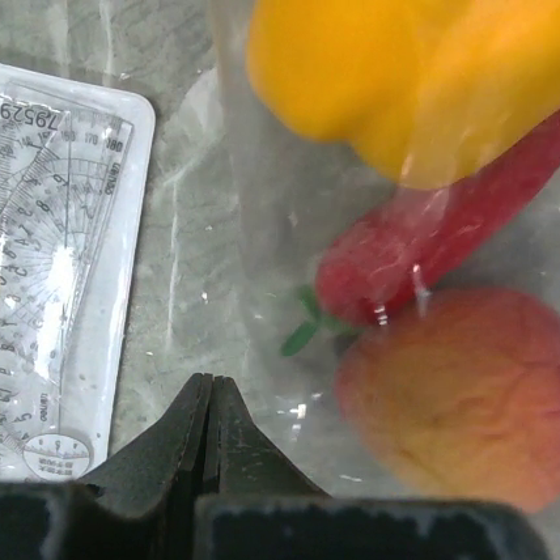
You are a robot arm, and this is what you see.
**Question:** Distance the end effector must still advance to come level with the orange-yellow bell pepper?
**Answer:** 25 millimeters

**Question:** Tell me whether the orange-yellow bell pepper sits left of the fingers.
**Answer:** no

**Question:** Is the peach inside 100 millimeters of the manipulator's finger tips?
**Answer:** yes

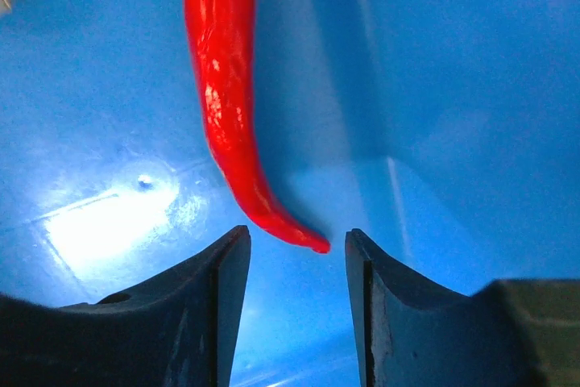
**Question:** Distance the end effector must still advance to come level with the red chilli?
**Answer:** 42 millimeters

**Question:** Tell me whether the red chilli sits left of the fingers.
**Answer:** yes

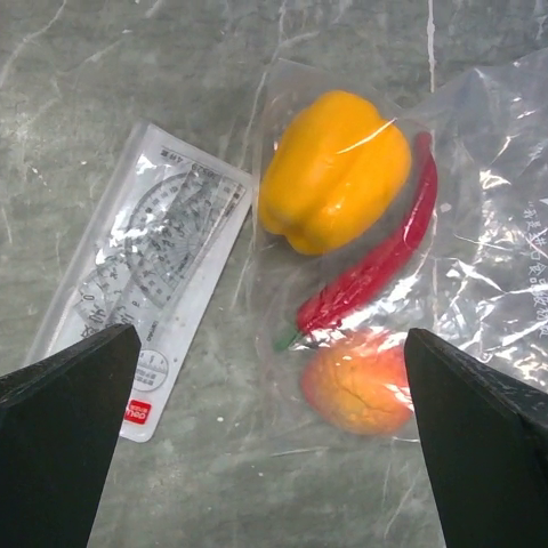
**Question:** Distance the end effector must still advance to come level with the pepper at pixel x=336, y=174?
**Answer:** 122 millimeters

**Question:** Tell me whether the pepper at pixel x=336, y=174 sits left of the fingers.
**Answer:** no

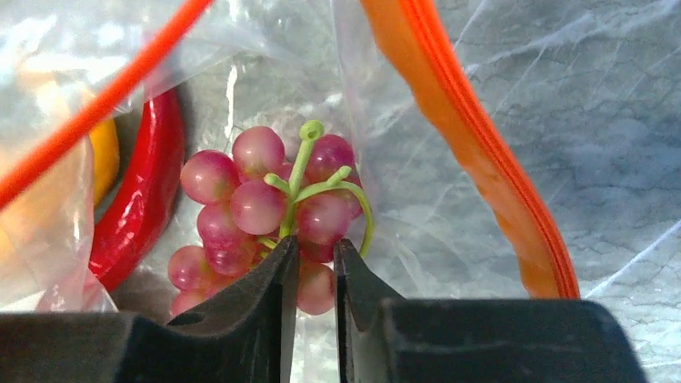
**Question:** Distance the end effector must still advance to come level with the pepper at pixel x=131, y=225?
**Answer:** 20 millimeters

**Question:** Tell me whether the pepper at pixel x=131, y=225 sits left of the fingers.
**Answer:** yes

